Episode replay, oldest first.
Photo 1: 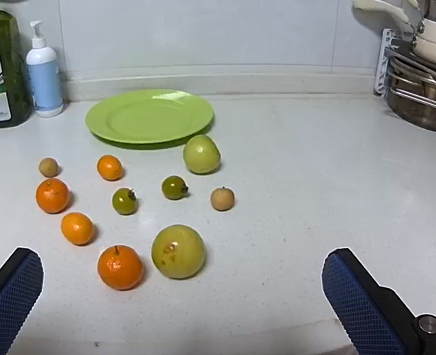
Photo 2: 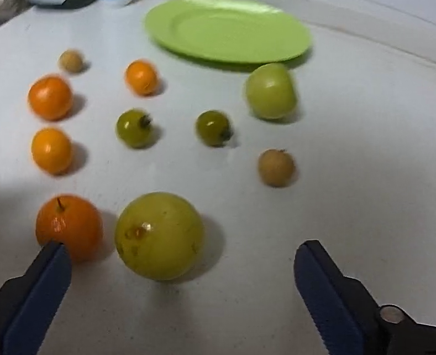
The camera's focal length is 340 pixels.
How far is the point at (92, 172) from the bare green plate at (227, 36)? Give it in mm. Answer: 275
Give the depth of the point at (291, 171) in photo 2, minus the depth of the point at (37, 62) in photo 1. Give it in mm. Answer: -286
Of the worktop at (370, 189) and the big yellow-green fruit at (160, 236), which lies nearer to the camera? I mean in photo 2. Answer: big yellow-green fruit
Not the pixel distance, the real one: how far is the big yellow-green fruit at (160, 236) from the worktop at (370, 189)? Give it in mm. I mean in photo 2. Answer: 182
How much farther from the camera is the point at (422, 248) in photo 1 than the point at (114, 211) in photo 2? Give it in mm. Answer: 126
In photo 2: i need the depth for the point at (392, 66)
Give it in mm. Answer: 435
